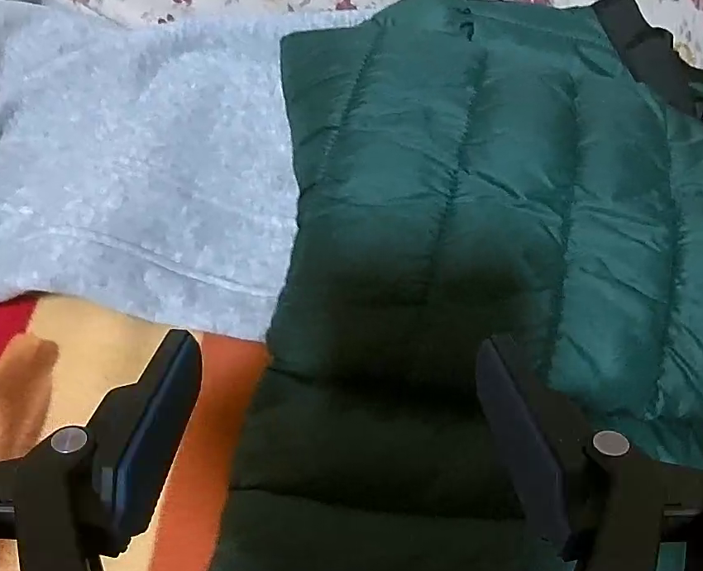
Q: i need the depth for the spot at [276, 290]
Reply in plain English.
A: Around 229 millimeters.
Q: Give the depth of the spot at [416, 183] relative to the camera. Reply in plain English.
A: Approximately 194 millimeters.
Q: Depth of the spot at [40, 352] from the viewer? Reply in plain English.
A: Maybe 196 millimeters.
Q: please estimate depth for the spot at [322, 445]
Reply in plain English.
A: I'd estimate 163 millimeters.
